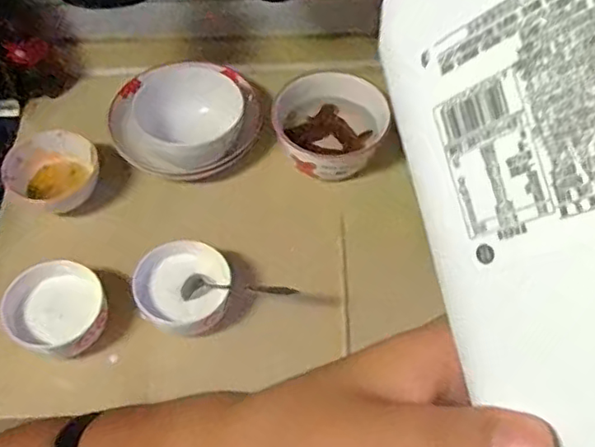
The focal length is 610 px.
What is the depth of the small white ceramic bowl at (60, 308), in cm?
67.6
